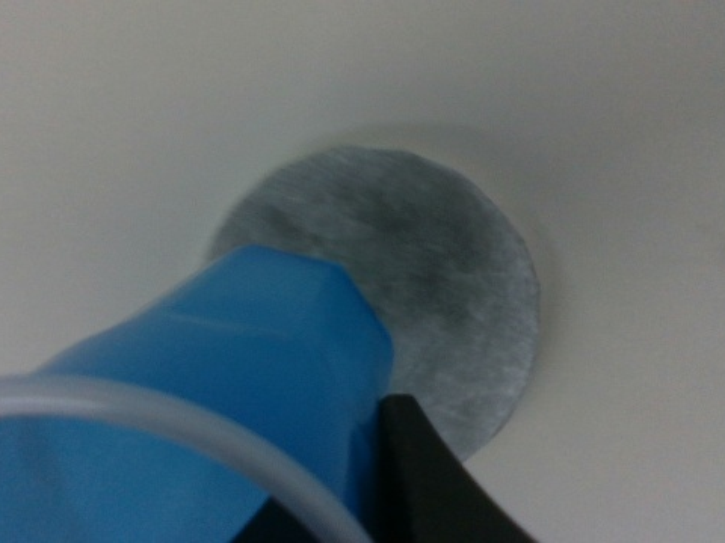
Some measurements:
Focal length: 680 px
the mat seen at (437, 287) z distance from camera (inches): 7.0
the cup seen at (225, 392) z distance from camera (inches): 4.9
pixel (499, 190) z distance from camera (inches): 7.1
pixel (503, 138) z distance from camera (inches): 7.1
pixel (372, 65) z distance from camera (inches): 7.3
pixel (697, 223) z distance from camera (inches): 6.9
